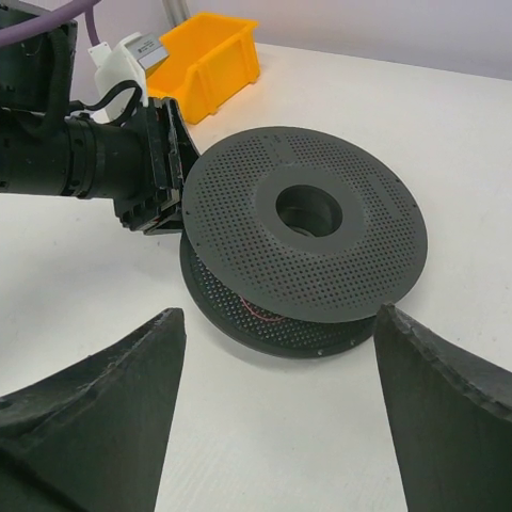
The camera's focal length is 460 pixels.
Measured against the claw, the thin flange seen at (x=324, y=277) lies right.
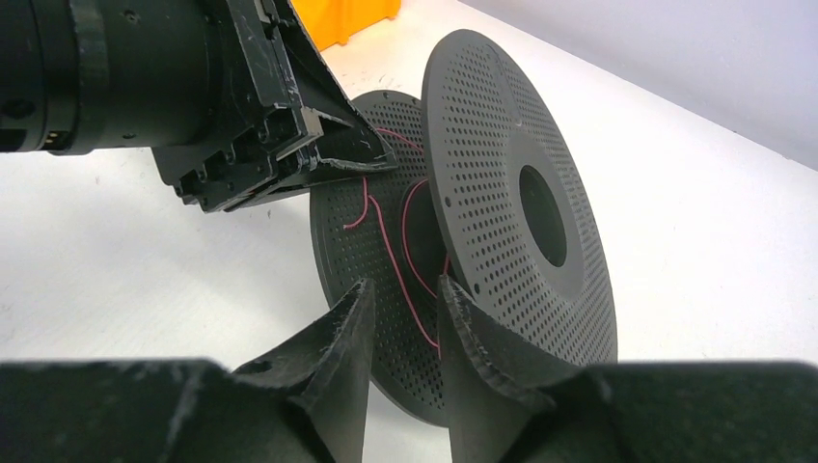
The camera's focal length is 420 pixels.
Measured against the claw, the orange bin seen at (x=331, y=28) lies left.
